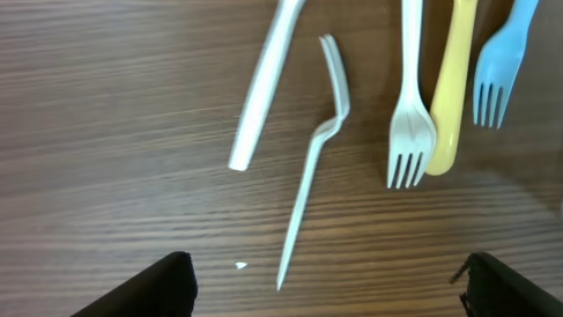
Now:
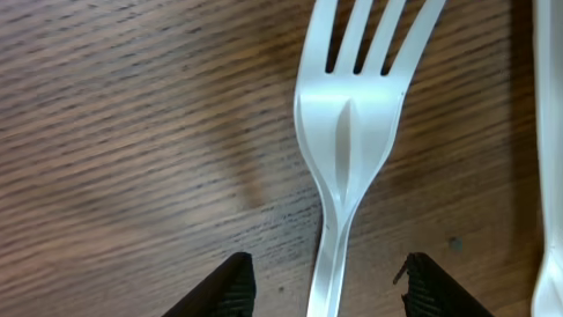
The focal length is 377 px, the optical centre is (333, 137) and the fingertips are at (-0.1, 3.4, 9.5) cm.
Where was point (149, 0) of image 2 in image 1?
out of view
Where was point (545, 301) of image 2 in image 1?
[399, 123]
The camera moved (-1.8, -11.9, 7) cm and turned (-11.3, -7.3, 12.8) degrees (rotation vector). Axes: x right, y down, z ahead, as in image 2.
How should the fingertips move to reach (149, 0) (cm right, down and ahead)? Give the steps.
Match in image 1: out of view, so can't triangulate
Depth by eye ~ 7.6 cm
Right of the camera = (x - centre x) * depth / focal length = (149 - 333) * 7.6 / 377 = -3.7 cm
Down from the camera = (y - centre y) * depth / focal length = (0 - 137) * 7.6 / 377 = -2.8 cm
From the fingertips = (right, down, depth) - fingertips = (-3.7, -2.8, 7.6) - (-0.1, 3.4, 9.5) = (-3.6, -6.2, -1.9) cm
Is that point where the fingertips would close? no
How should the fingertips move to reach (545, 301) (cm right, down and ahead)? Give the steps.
Match in image 1: (399, 123)
Lens distortion: small
Without the rotation = (399, 123) rotated by (11.3, 7.3, -12.8) degrees = (439, 25)
Shift in y = 25 - 301 = -276 px
Pixels from centre = 25 - 137 = -112 px
Depth = (focal length * move down - pixels from centre * move ahead) / shift = (377 * (-11.9) - (-112) * 7) / (-276) = (-4486.3 - (-784)) / (-276) = -3702.3 / (-276) = 13.4 cm
Right of the camera = (x - centre x) * depth / focal length = (545 - 333) * 13.4 / 377 = 7.5 cm
Down from the camera = (y - centre y) * depth / focal length = (301 - 137) * 13.4 / 377 = 5.8 cm
From the fingertips = (right, down, depth) - fingertips = (7.5, 5.8, 13.4) - (-0.1, 3.4, 9.5) = (7.6, 2.4, 3.9) cm
Is that point where the fingertips would close? no
